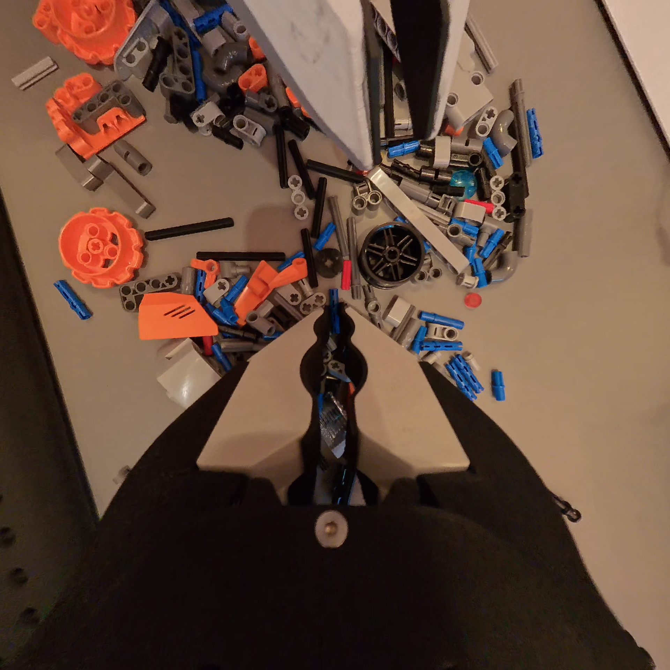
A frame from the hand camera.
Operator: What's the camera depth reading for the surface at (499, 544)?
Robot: 1.9 in
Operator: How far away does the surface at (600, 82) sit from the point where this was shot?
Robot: 5.9 in
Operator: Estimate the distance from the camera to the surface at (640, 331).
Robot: 6.1 in
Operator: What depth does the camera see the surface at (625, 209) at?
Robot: 6.0 in
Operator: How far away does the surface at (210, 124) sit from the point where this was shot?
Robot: 5.7 in
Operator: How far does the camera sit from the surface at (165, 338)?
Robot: 5.5 in
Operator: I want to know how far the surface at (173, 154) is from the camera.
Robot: 5.9 in
